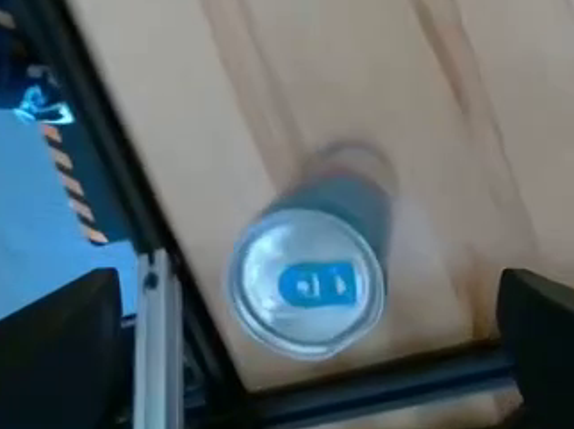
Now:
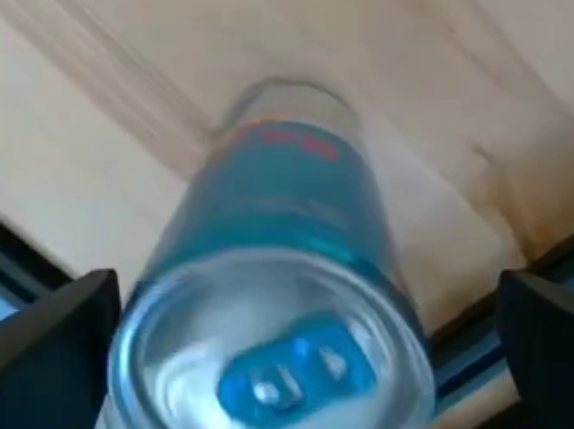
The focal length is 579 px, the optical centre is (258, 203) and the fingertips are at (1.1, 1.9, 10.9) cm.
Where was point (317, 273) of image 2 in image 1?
[352, 240]
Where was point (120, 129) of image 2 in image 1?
[247, 130]
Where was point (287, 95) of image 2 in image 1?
[364, 157]
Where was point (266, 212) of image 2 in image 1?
[340, 205]
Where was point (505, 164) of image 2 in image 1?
[484, 264]
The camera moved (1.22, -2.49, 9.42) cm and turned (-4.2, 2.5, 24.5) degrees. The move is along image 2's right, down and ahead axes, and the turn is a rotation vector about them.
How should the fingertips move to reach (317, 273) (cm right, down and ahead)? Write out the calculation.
In image 1: (352, 240)
Lens distortion: small
With the camera's turn undone = (352, 240) rotated by (4.2, -2.5, -24.5) degrees = (325, 162)
Disparity in y = 162 - 273 = -111 px
Pixels from centre = 162 - 203 = -41 px
Depth = (focal length * move down - pixels from centre * move ahead) / disparity = (579 * (-2.49) - (-41) * 9.42) / (-111) = (-1441.71 - (-386.22)) / (-111) = -1055.49 / (-111) = 9.5 cm
Right of the camera = (x - centre x) * depth / focal length = (317 - 258) * 9.5 / 579 = 1.0 cm
Down from the camera = (y - centre y) * depth / focal length = (273 - 203) * 9.5 / 579 = 1.1 cm
Offset = (right, down, depth) - fingertips = (1.0, 1.1, 9.5) - (1.1, 1.9, 10.9) = (-0.1, -0.8, -1.4) cm
Between the fingers? maybe
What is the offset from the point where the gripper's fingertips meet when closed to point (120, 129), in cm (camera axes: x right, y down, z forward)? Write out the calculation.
In image 1: (247, 130)
Lens distortion: small
With the camera's turn undone = (247, 130) rotated by (4.2, -2.5, -24.5) degrees = (183, 104)
Disparity in x = 183 - 120 = 63 px
Pixels from centre = 183 - 258 = -75 px
Depth = (focal length * move right - pixels from centre * move ahead) / disparity = (579 * 1.22 - (-75) * 9.42) / 63 = (706.38 - (-706.5)) / 63 = 1412.88 / 63 = 22.4 cm
Right of the camera = (x - centre x) * depth / focal length = (120 - 258) * 22.4 / 579 = -5.3 cm
Down from the camera = (y - centre y) * depth / focal length = (129 - 203) * 22.4 / 579 = -2.9 cm
Offset = (right, down, depth) - fingertips = (-5.3, -2.9, 22.4) - (1.1, 1.9, 10.9) = (-6.4, -4.8, 11.5) cm
Between the fingers? no
